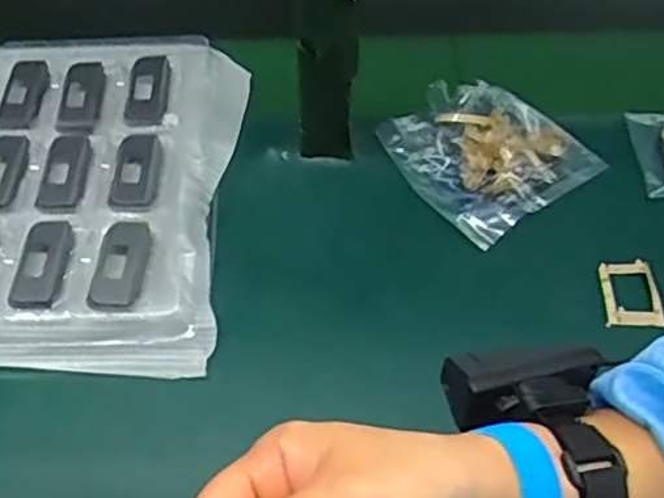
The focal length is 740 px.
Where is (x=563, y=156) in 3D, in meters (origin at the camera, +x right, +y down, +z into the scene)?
(0.193, -0.077, 0.637)

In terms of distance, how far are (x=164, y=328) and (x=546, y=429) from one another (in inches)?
11.41

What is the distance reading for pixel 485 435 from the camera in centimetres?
31.1

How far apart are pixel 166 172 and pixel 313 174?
0.401ft

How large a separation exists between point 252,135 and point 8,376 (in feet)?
0.920

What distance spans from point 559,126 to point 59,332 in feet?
1.451

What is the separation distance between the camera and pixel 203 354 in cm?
52.0

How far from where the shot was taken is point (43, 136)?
24.54 inches

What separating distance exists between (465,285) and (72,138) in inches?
13.52

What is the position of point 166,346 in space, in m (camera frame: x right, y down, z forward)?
(-0.117, 0.069, 0.518)

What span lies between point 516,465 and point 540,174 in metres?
0.357

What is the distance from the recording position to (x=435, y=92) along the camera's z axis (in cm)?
64.9

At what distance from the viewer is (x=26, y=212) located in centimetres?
57.1

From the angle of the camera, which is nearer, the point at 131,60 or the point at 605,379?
the point at 605,379

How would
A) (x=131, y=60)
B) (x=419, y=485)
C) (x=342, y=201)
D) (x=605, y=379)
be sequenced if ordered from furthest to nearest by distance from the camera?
(x=131, y=60), (x=342, y=201), (x=605, y=379), (x=419, y=485)

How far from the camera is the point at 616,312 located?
557 millimetres

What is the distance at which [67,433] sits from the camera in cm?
50.1

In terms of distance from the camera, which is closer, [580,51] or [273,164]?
[273,164]

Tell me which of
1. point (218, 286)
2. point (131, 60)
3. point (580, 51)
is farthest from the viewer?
point (580, 51)

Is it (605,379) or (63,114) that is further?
(63,114)

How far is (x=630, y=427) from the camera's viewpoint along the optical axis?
0.331 m

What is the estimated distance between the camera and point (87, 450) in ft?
1.618

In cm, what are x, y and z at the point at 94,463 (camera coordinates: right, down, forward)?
(-16.0, 14.4, 48.7)
